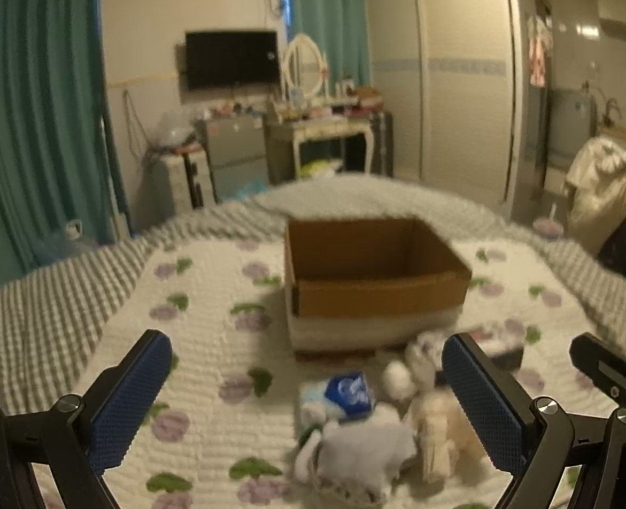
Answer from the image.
which nearer the small white ball located at [396, 377] or the quilt located at [211, 362]: the small white ball
Euclidean distance the blue-and-white packet located at [347, 394] to the spot at pixel [394, 383]: 5 cm
the spot at pixel [255, 230] z distance from camera: 67 cm
measured distance the quilt located at [211, 362] to the grey cloth located at [363, 454]: 25 cm
camera range to the blue-and-white packet located at [347, 394]: 32 cm
